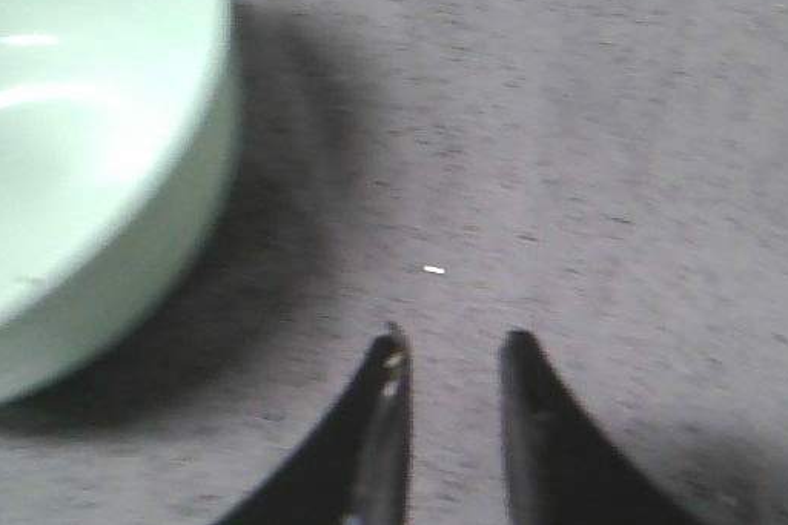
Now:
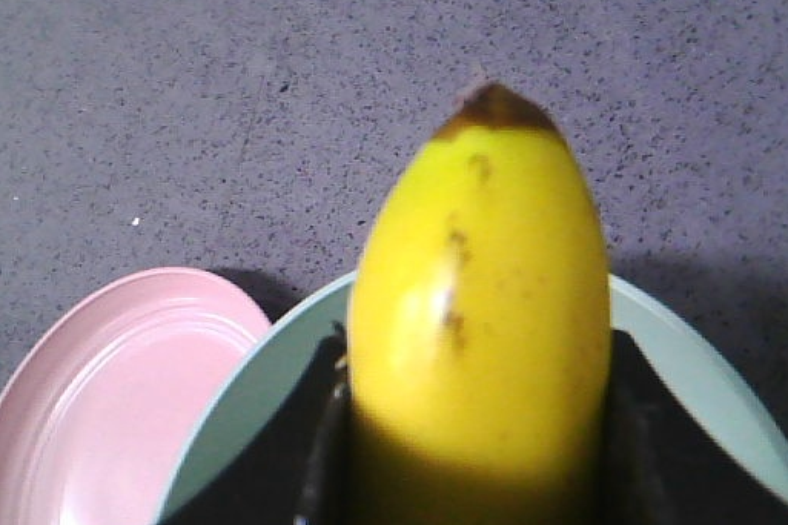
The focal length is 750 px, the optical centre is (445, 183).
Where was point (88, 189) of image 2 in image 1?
out of view
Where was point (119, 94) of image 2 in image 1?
out of view
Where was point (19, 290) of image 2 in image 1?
out of view
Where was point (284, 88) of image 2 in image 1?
out of view
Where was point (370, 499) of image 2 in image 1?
on the gripper
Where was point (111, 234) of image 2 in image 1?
out of view
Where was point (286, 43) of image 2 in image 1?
out of view
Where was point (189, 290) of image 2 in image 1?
out of view
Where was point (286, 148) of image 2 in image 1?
out of view
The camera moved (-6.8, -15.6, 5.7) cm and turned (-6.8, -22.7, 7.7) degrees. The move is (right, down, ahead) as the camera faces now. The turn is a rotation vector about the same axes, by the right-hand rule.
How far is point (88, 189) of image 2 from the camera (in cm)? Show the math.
Match in image 1: out of view, so can't triangulate
Depth by eye: about 49.2 cm
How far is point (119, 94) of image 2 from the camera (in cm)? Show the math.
Match in image 1: out of view, so can't triangulate
Depth by eye: about 52.5 cm
